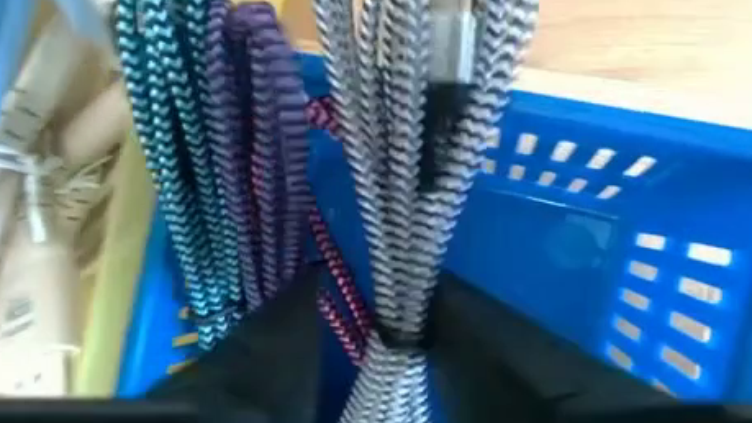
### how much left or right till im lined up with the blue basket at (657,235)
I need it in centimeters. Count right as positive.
6.6

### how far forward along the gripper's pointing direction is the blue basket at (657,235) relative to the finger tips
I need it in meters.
0.016

